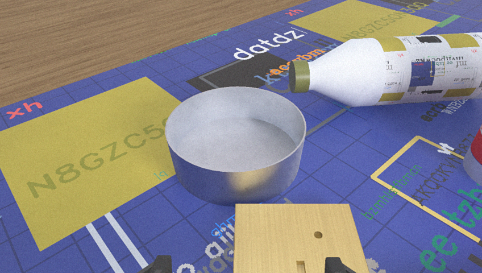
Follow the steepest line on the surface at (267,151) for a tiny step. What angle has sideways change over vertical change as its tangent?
approx. 90 degrees
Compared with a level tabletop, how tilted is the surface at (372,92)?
approx. 85 degrees
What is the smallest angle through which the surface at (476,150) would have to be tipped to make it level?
approx. 90 degrees
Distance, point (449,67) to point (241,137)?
approx. 19 centimeters
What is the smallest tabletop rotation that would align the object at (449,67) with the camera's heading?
approx. 86 degrees
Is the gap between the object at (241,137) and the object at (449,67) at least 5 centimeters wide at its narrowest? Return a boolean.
false
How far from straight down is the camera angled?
approx. 51 degrees
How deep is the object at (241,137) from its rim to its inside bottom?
approx. 3 centimeters
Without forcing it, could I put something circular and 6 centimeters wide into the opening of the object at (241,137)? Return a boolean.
true
